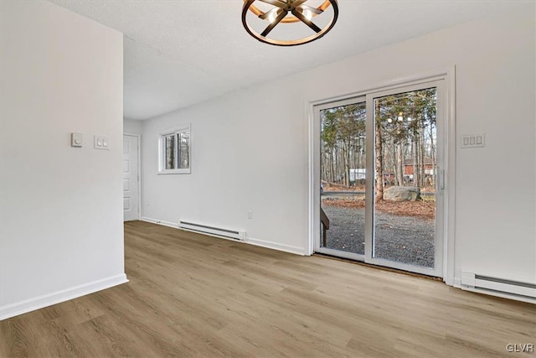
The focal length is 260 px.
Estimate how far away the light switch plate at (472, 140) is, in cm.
230.7
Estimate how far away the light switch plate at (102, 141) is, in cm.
234.0
